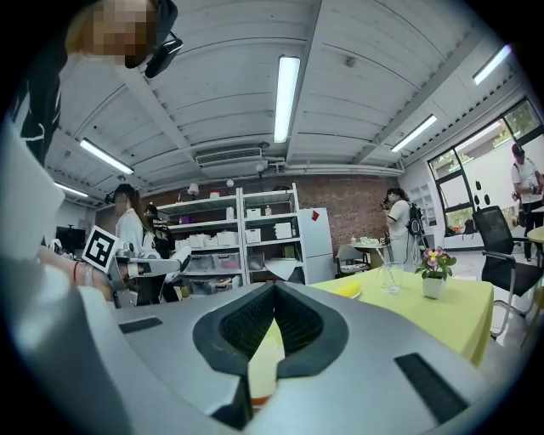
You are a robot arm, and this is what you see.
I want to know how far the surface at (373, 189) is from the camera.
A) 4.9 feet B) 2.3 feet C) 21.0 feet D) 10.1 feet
D)
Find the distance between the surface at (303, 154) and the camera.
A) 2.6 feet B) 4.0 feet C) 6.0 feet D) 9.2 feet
D)
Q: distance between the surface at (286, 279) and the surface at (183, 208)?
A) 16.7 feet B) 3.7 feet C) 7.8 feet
C)
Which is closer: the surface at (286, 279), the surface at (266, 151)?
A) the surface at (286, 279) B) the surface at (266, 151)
A)
